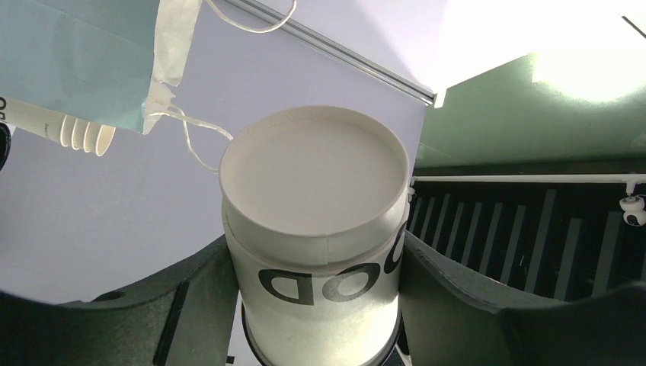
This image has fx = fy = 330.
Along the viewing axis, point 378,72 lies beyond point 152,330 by 904 mm.
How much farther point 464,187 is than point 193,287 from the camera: 3365 mm.
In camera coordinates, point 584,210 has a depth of 2339 mm.
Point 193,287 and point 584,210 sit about 2959 mm from each other.
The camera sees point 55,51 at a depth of 179 mm.
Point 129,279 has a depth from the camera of 761 mm.
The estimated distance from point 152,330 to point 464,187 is 3706 mm.
